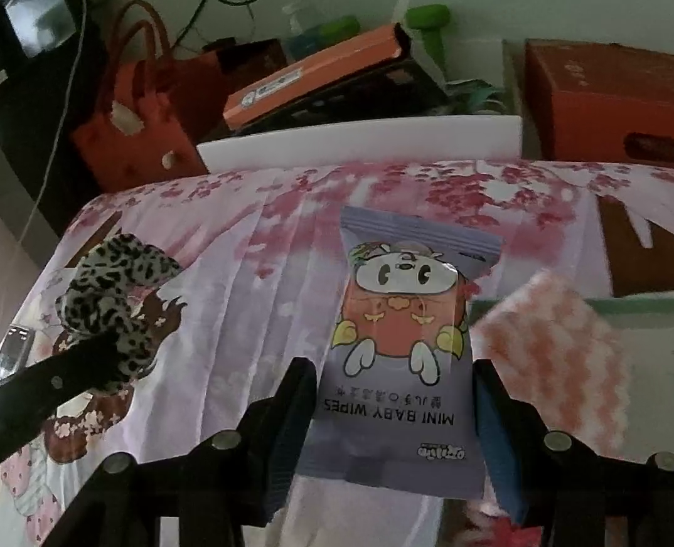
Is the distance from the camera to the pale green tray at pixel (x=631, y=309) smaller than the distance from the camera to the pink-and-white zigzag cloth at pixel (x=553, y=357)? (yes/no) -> No.
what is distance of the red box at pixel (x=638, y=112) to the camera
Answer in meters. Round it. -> ~0.31m.
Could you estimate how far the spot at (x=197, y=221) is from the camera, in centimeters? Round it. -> ~41cm.
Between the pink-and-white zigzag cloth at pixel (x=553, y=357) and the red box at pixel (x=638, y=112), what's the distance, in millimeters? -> ~360mm.
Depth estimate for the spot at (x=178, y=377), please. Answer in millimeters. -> ~272mm.
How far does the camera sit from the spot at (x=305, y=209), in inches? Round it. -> ~14in.
